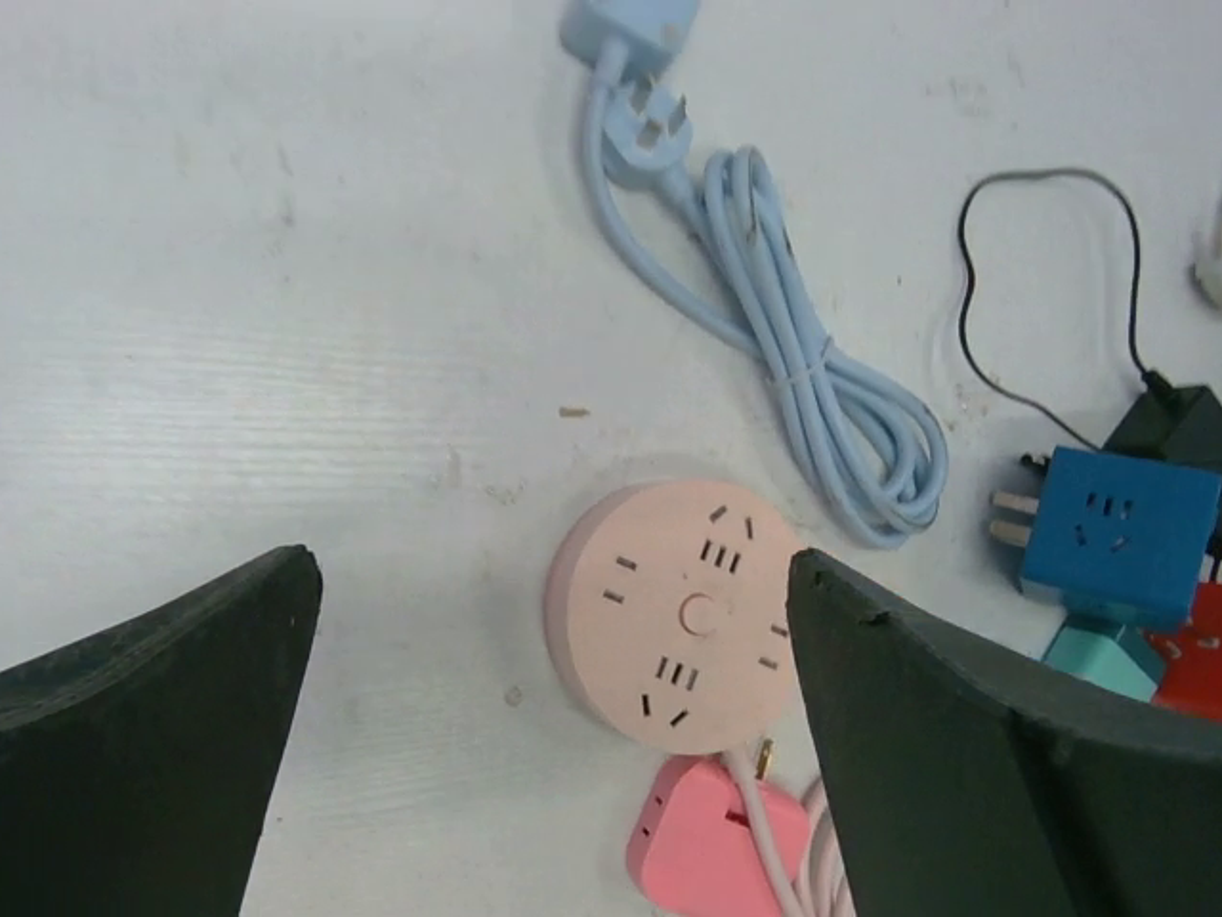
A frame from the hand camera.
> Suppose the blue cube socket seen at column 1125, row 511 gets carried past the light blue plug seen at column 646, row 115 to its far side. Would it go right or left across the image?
Left
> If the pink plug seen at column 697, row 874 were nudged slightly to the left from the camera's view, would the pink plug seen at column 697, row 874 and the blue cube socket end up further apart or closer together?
Further apart
